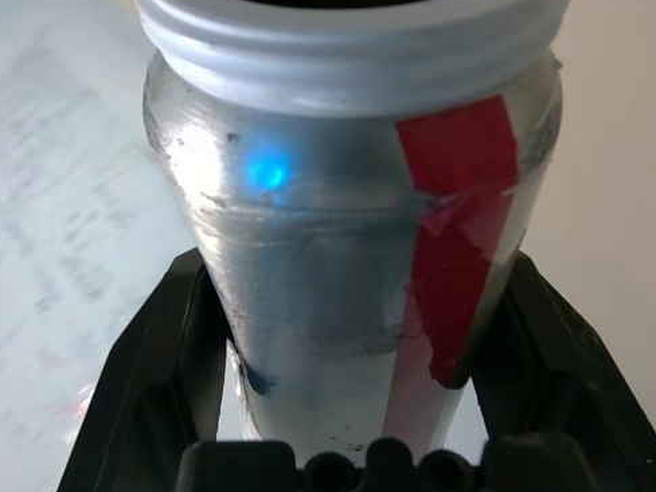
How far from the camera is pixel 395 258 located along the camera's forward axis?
0.06 m

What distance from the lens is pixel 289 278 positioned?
0.07m

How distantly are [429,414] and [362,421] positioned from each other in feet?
0.04

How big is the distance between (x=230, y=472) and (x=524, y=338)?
0.05m

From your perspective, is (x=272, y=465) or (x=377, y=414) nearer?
(x=272, y=465)

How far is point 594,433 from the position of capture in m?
0.07

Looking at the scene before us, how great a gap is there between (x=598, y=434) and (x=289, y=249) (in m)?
0.05

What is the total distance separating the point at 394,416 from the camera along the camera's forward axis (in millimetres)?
94

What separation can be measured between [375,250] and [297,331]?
0.02m

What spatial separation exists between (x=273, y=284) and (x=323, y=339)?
0.041 ft

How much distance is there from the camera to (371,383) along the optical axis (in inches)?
3.36

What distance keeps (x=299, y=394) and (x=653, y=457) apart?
5.0 centimetres

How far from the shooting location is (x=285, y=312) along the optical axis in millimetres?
73

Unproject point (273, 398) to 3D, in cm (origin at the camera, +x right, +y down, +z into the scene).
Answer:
(-1.0, 2.7, 9.5)

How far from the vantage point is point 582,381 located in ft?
0.24

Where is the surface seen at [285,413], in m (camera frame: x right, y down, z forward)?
(-0.008, 0.030, 0.096)

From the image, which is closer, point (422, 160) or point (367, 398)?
point (422, 160)

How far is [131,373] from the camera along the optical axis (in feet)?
0.25

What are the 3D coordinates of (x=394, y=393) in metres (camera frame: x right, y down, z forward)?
(0.011, 0.024, 0.089)

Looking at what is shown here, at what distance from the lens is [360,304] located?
0.07 meters
